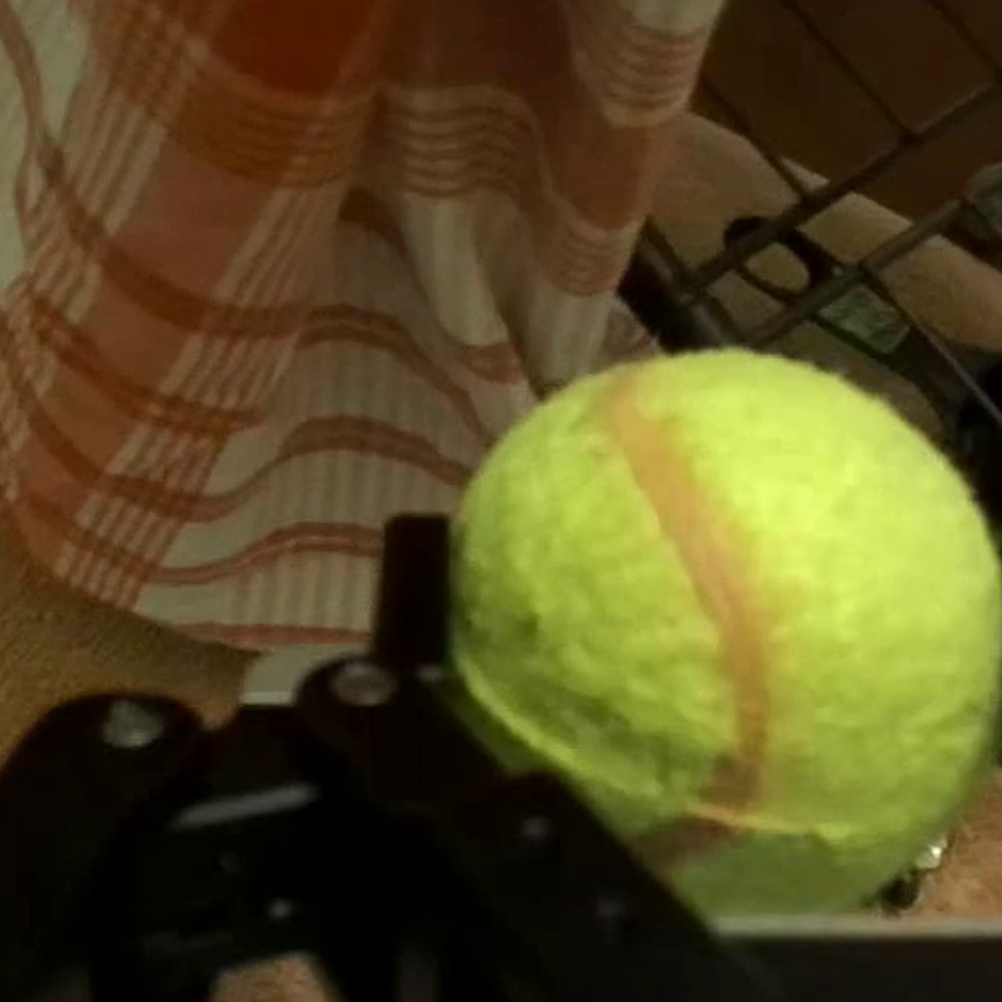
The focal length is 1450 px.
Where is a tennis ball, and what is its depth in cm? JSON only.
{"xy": [753, 595], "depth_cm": 14.1}
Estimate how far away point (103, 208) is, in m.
0.243
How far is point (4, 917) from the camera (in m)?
0.093
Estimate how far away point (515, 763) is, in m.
0.150
